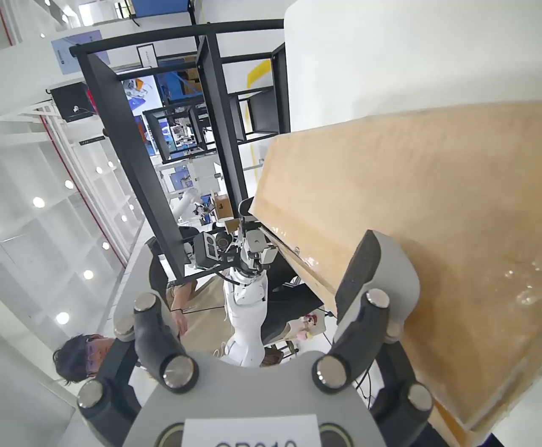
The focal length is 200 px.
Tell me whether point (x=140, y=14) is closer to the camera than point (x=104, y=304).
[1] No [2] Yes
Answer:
[2] Yes
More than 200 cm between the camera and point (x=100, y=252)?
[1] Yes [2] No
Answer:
[1] Yes
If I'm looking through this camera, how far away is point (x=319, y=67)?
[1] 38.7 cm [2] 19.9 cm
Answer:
[1] 38.7 cm
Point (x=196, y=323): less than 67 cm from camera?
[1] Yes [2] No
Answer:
[2] No
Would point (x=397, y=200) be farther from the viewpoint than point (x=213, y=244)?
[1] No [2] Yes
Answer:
[1] No
